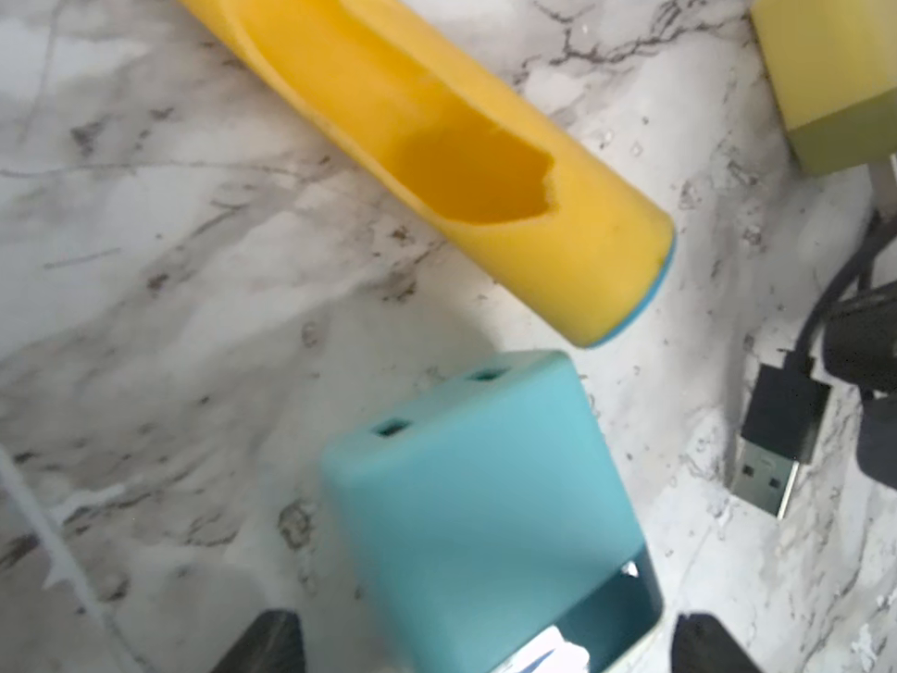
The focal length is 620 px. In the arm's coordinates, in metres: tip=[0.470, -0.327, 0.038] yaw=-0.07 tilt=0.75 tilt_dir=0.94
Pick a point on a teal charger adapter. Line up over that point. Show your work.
Teal charger adapter: pixel (482, 536)
Where the gripper would land: (481, 636)
Gap right in the image ≈ -0.004 m
Gap up in the image ≈ 0.016 m
Image right, in the arm's axes = (cos(yaw), sin(yaw)) = (cos(-0.07), sin(-0.07)) = (0.998, -0.070)
Image up, in the arm's axes = (-sin(yaw), cos(yaw)) = (0.070, 0.998)
Move = gap right × image right + gap up × image up = -0.004 × (0.998, -0.070) + 0.016 × (0.070, 0.998) = (-0.003, 0.016) m
Target = tip + move = (0.470, -0.327) + (-0.003, 0.016) = (0.467, -0.311) m
Length of the move = √((-0.003)² + 0.016²) = 0.016 m
Lined up before the move (within 0.02 m)? 0.016 < 0.02, so yes
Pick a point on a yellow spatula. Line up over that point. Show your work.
Yellow spatula: pixel (354, 56)
Where the gripper would land: (481, 636)
Gap right in the image ≈ -0.024 m
Gap up in the image ≈ 0.080 m
Image right, in the arm's axes = (cos(yaw), sin(yaw)) = (cos(-0.07), sin(-0.07)) = (0.998, -0.070)
Image up, in the arm's axes = (-sin(yaw), cos(yaw)) = (0.070, 0.998)
Move = gap right × image right + gap up × image up = -0.024 × (0.998, -0.070) + 0.080 × (0.070, 0.998) = (-0.018, 0.082) m
Target = tip + move = (0.470, -0.327) + (-0.018, 0.082) = (0.452, -0.245) m
Length of the move = √((-0.018)² + 0.082²) = 0.084 m
Lined up before the move (within 0.02 m)? 0.084 ≥ 0.02, so no
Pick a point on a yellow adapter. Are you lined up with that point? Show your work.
Yellow adapter: pixel (857, 45)
Where the gripper would land: (481, 636)
Gap right in the image ≈ 0.088 m
Gap up in the image ≈ 0.105 m
Image right, in the arm's axes = (cos(yaw), sin(yaw)) = (cos(-0.07), sin(-0.07)) = (0.998, -0.070)
Image up, in the arm's axes = (-sin(yaw), cos(yaw)) = (0.070, 0.998)
Move = gap right × image right + gap up × image up = 0.088 × (0.998, -0.070) + 0.105 × (0.070, 0.998) = (0.095, 0.099) m
Target = tip + move = (0.470, -0.327) + (0.095, 0.099) = (0.565, -0.228) m
Length of the move = √(0.095² + 0.099²) = 0.137 m
Lined up (within 0.02 m)? 0.137 ≥ 0.02, so no
